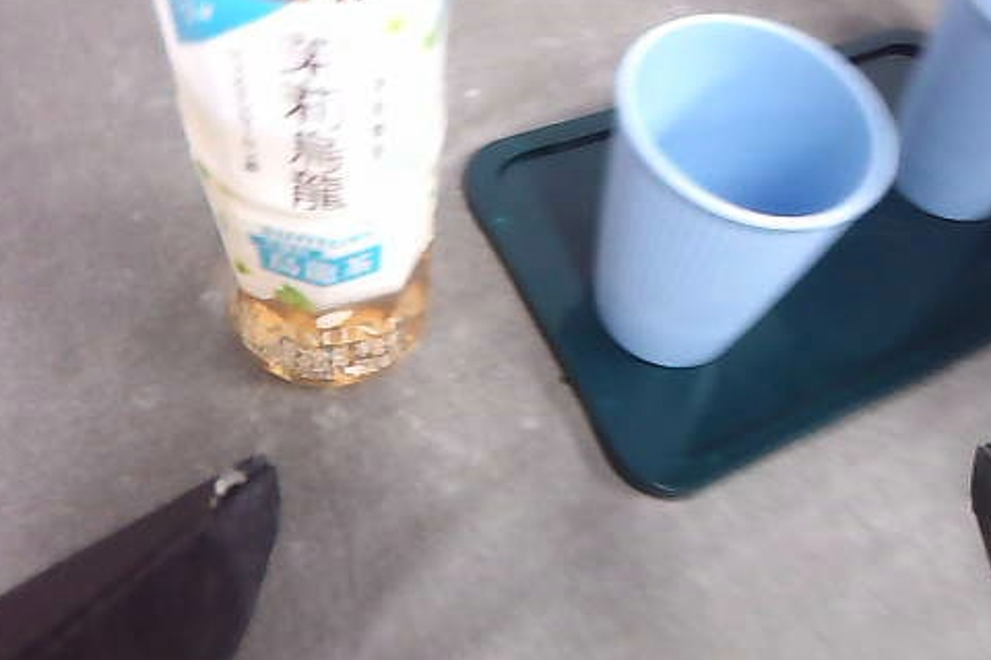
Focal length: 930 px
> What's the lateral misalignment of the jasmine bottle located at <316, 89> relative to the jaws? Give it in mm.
Left by 68 millimeters
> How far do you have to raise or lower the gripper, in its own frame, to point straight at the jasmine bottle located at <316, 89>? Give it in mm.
Up by 33 millimeters
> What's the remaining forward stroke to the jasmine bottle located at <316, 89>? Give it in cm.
10 centimeters
